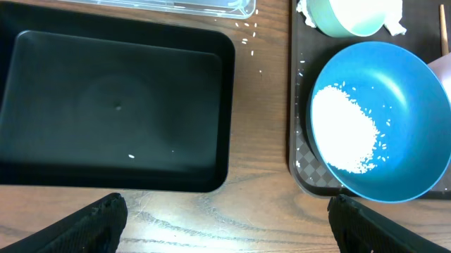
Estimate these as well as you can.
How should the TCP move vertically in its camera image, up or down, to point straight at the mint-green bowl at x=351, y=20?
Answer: up
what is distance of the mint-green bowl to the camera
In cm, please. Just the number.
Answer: 33.7
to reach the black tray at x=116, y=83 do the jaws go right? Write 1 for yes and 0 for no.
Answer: 0
